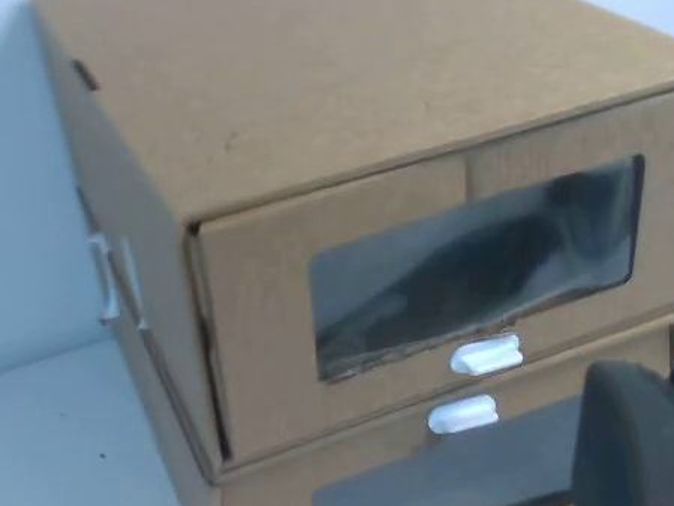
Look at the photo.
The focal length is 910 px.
The Euclidean distance from the surface at 101,276 to the surface at 489,288 measures 0.344 m.
The Euclidean distance from the surface at 113,219 to the surface at 665,193 measures 0.305 m.
The Euclidean distance from the surface at 137,54 to the surface at 363,461 measures 0.255 m.
The surface at 137,54 sits 0.508 m from the camera.
As far as I can tell, the surface at 489,288 is 0.450 m from the camera.
In camera coordinates, the surface at 113,219 has a depth of 0.537 m.
Comparing the surface at 665,193 with the surface at 101,276, the object at greater depth is the surface at 101,276.
